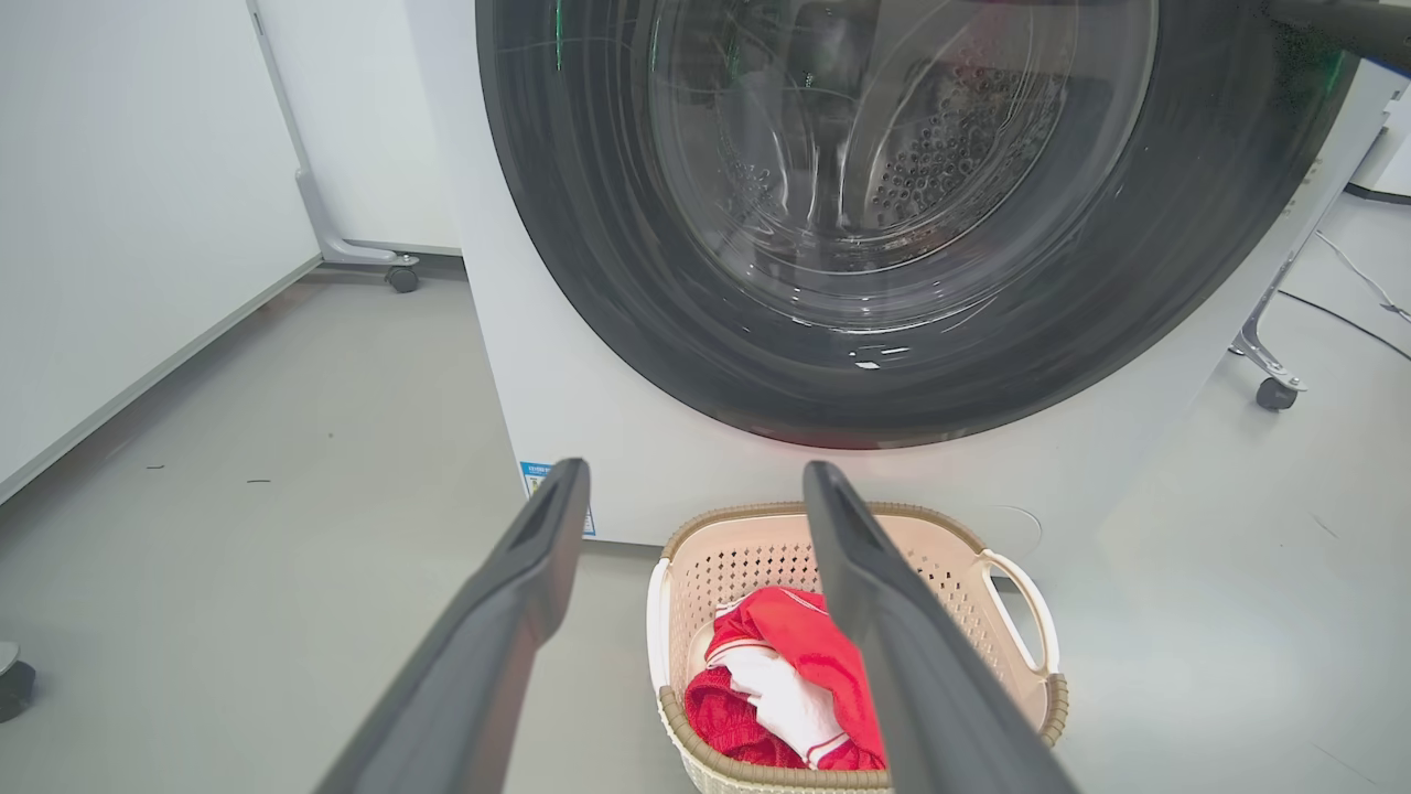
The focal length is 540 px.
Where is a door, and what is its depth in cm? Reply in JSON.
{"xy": [660, 276], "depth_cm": 37.4}
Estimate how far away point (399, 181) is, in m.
0.990
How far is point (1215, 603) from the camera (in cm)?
60.2
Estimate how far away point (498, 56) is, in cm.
29.0
